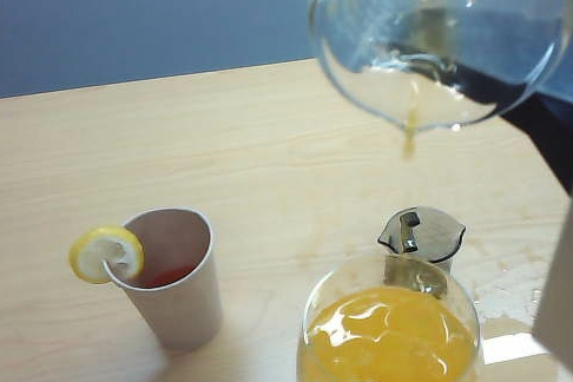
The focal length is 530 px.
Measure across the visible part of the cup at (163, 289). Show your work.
Actual size: about 10.7 cm
Endpoints: (155, 210), (169, 348)
Size in the image = sqrt((169 - 155)^2 + (348 - 210)^2) = 139 px
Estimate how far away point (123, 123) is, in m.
0.638
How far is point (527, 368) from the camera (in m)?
0.397
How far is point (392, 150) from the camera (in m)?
0.582
